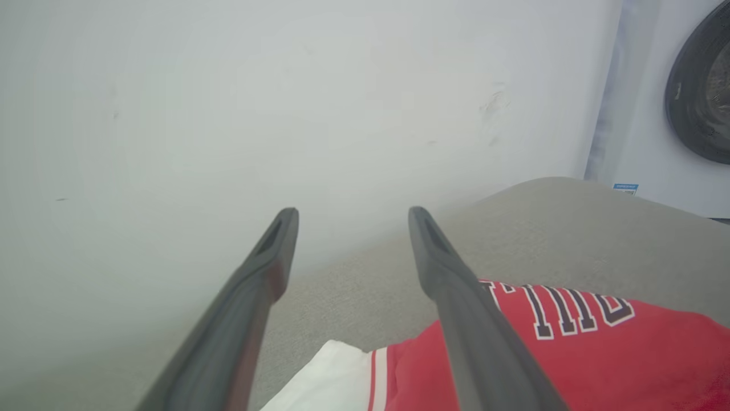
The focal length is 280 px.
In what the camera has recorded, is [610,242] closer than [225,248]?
Yes

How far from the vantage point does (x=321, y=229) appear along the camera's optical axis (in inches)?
22.85

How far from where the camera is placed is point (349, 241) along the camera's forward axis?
622mm

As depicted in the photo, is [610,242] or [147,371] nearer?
[147,371]

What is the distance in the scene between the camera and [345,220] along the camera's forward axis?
1.965 ft

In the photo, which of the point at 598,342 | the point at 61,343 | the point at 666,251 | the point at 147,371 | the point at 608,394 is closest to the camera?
the point at 608,394

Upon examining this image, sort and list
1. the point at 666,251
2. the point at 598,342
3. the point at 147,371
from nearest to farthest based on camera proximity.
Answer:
the point at 598,342 → the point at 147,371 → the point at 666,251

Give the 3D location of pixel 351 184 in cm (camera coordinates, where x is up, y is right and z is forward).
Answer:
(2.6, -2.4, 57.8)

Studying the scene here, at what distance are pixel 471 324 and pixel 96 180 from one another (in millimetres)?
525

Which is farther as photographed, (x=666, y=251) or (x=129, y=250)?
(x=129, y=250)

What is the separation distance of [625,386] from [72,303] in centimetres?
69.4

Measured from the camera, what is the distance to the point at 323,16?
45.3cm

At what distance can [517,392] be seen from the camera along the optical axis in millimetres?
48

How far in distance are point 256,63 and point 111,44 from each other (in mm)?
185

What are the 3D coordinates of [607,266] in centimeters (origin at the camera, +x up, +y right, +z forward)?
(-8.5, 29.8, 32.7)

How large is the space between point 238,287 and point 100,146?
18.32 inches

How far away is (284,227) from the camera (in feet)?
0.30

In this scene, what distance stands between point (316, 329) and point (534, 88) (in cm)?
80.0

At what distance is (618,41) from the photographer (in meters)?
0.84

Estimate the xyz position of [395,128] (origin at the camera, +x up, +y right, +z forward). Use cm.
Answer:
(14.3, 6.8, 58.2)

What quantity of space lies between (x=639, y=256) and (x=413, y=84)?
457 mm

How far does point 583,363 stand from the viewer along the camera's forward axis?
19.5cm

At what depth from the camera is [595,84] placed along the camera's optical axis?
0.86 m
